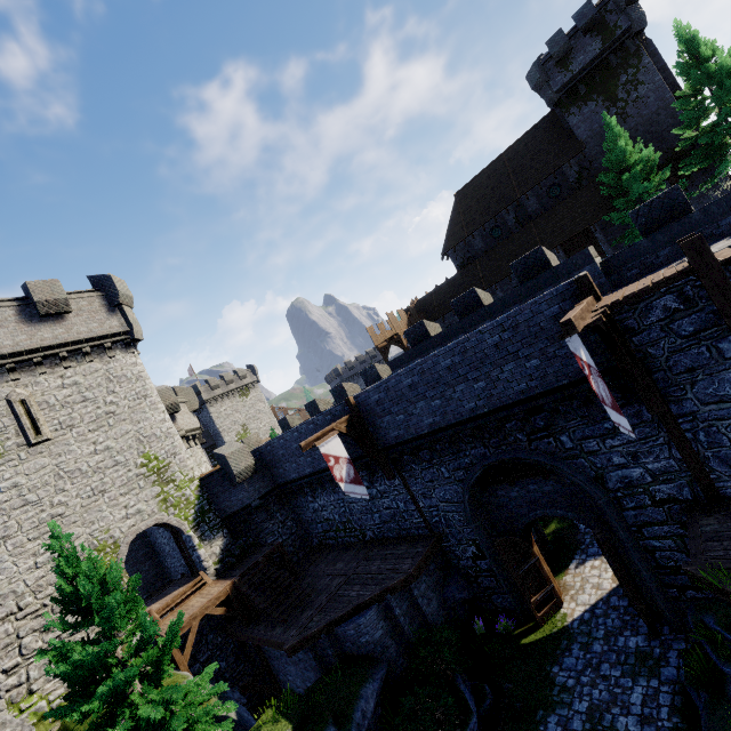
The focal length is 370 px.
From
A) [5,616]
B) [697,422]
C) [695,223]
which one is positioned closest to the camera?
[697,422]

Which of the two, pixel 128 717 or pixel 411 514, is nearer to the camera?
pixel 128 717

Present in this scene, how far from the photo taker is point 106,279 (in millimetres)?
20797

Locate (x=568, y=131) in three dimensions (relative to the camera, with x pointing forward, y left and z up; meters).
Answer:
(32.19, -17.85, 20.57)

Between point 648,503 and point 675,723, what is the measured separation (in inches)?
200

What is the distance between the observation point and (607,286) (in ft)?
40.7

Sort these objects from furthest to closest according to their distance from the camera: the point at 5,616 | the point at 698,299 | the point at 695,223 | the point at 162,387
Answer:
the point at 162,387
the point at 5,616
the point at 695,223
the point at 698,299

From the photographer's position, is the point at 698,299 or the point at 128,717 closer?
the point at 698,299

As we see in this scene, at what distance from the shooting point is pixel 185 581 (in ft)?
63.3

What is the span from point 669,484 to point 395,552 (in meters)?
10.6

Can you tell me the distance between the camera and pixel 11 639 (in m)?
13.8

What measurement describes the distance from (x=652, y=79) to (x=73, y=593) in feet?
145

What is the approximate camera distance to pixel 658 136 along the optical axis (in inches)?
1109

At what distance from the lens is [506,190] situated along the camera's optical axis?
118 ft

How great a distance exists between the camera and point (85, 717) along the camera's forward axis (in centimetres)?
941

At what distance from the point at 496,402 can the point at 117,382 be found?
19.4 m

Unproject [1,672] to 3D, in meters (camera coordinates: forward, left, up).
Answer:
(13.31, 13.25, -11.17)

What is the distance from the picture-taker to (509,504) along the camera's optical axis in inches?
572

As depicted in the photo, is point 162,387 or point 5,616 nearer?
point 5,616

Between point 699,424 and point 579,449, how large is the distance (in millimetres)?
2980

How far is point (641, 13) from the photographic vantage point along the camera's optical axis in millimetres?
26688

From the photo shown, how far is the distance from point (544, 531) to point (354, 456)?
434 inches

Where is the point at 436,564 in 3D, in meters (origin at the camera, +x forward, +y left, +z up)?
(15.66, -3.06, -8.54)
